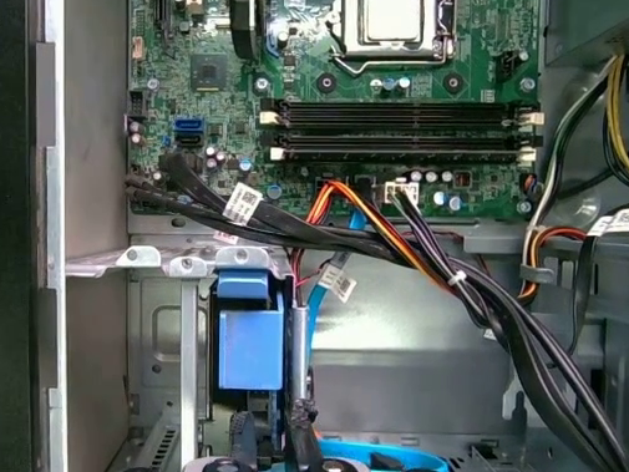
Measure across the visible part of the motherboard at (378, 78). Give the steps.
True size: about 24.3 cm
Endpoints: (130, 78), (537, 78)
Apparent size = 537 - 130 = 407 px
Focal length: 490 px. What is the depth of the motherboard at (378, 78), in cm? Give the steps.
Distance = focal length * true size / apparent size = 490 * 24.3 / 407 = 29.3 cm
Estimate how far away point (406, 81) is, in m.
0.286
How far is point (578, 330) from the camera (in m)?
0.227
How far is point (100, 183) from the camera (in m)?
0.256
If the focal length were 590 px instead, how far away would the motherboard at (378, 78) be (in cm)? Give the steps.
Distance = focal length * true size / apparent size = 590 * 24.3 / 407 = 35.2 cm
